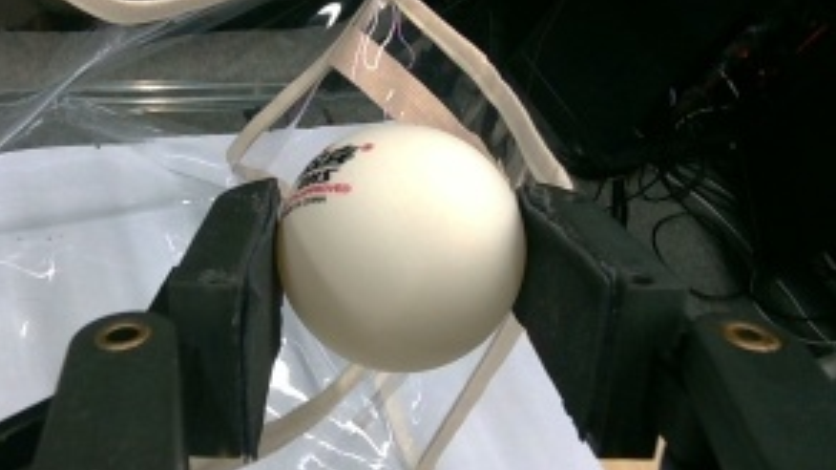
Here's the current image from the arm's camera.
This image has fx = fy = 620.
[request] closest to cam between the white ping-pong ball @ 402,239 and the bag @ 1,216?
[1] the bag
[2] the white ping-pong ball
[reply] 2
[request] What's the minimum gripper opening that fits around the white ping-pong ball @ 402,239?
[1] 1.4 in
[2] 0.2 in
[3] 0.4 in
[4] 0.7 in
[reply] 1
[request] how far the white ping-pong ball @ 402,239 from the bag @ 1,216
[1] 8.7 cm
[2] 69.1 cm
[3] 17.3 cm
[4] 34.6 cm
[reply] 4
